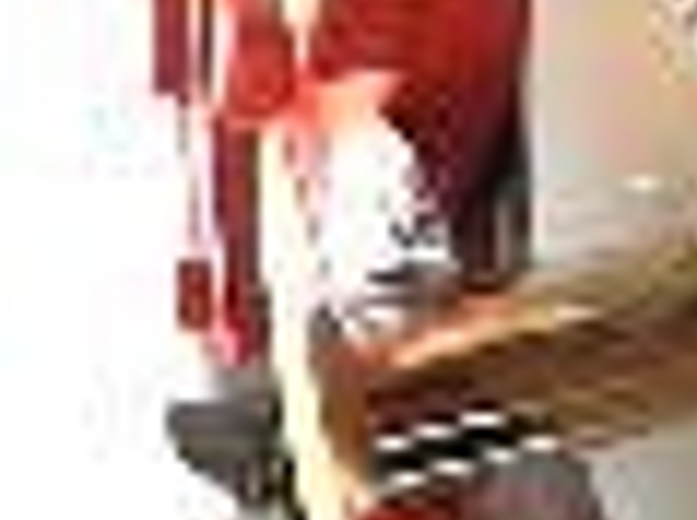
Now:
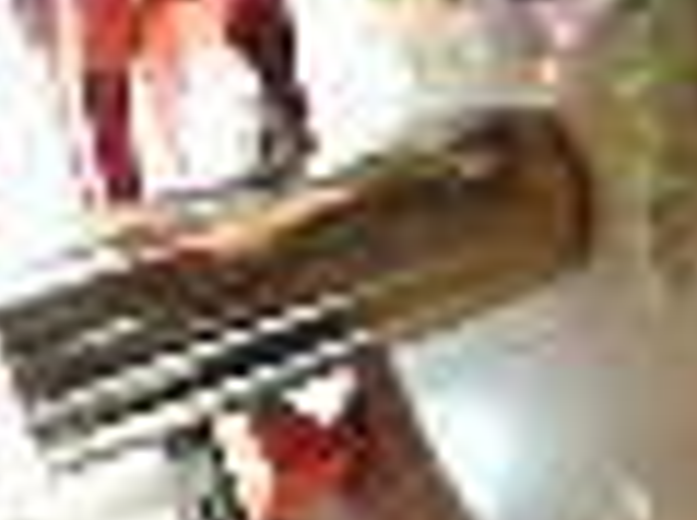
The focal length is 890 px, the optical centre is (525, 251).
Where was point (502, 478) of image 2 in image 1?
out of view
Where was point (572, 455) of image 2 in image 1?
out of view
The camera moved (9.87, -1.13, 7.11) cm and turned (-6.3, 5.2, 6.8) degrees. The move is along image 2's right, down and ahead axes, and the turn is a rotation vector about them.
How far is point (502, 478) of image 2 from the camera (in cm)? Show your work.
In image 1: out of view, so can't triangulate
Depth by eye: about 61.7 cm
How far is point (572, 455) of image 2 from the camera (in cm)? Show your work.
In image 1: out of view, so can't triangulate
Depth by eye: about 52.8 cm
